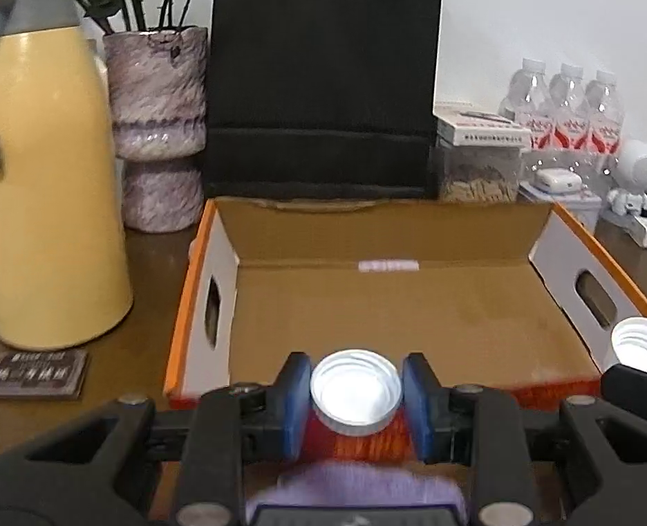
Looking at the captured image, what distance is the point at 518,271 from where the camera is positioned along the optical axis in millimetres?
483

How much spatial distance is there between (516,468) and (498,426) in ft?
0.05

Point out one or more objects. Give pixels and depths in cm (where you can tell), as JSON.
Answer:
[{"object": "open cardboard box", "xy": [391, 298], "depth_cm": 44.3}, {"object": "dark card", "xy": [34, 373], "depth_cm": 34.4}, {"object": "yellow thermos", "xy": [38, 159], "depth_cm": 32.0}, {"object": "black paper bag", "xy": [324, 76], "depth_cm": 53.3}, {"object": "white-capped bottle", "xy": [356, 387]}]

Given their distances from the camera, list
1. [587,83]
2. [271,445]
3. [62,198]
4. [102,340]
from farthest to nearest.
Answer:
[587,83], [102,340], [62,198], [271,445]

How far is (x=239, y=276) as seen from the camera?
0.46 meters

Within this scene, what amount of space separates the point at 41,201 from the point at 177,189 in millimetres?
257

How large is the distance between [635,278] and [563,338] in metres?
0.21

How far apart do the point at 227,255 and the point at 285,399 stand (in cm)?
33.0

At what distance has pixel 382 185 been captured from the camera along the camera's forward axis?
58.5cm

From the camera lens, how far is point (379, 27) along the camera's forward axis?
50.9cm

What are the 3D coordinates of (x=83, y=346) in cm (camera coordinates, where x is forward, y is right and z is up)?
(39.0, -20.0, -7.0)

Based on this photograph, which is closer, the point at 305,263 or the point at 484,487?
the point at 484,487

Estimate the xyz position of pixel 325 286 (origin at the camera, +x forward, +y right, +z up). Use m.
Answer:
(0.455, 0.001, -0.021)

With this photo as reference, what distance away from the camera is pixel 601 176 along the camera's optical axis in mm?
670

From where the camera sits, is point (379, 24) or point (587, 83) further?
point (587, 83)

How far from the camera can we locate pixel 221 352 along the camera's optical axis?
35.4 centimetres

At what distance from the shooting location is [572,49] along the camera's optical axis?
0.63 meters

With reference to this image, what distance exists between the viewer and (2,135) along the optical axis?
297mm
